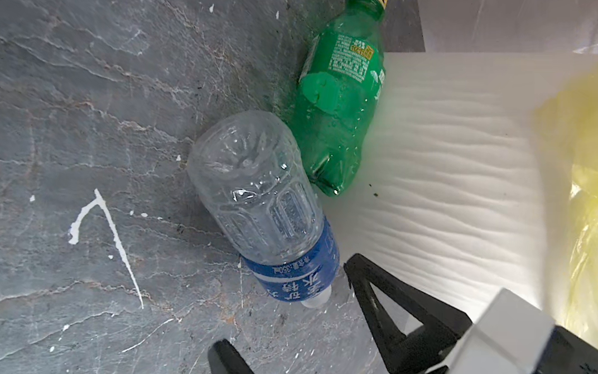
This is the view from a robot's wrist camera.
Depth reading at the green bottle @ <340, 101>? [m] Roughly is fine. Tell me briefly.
0.27 m.
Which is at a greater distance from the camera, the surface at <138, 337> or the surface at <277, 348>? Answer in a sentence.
The surface at <277, 348> is the farther one.
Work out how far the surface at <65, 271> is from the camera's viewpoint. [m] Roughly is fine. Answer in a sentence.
Its depth is about 0.19 m.
